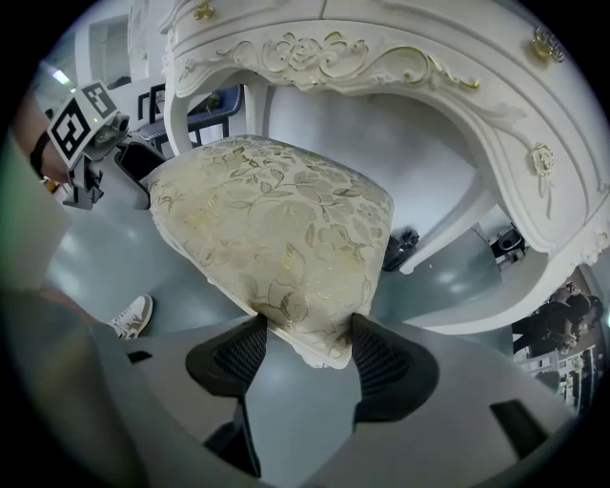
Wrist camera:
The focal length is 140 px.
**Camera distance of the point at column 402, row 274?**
66.0 centimetres.

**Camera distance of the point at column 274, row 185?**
12.6 centimetres.

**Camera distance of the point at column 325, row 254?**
10.4 centimetres.

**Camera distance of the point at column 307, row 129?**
51.3 centimetres.

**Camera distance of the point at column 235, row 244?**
9.9 centimetres.

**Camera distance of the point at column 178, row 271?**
48.8 centimetres.

